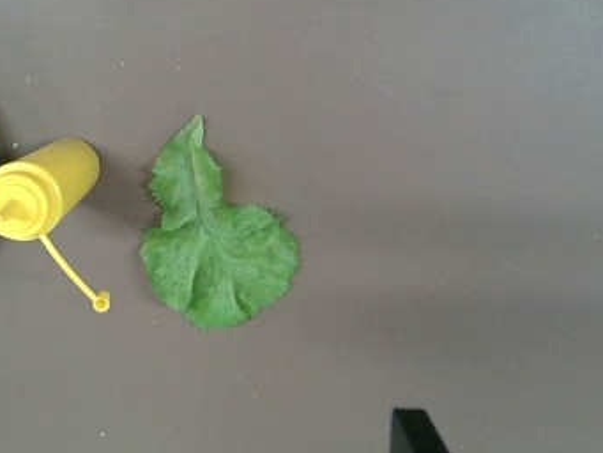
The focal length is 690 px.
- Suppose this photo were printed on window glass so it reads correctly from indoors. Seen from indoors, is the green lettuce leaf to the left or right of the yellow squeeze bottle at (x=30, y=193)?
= right
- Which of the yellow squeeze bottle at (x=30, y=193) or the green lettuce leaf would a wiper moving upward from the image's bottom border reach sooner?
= the green lettuce leaf
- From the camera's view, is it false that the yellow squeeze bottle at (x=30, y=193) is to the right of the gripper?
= yes
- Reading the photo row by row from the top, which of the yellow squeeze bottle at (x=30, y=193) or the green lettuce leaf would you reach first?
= the yellow squeeze bottle
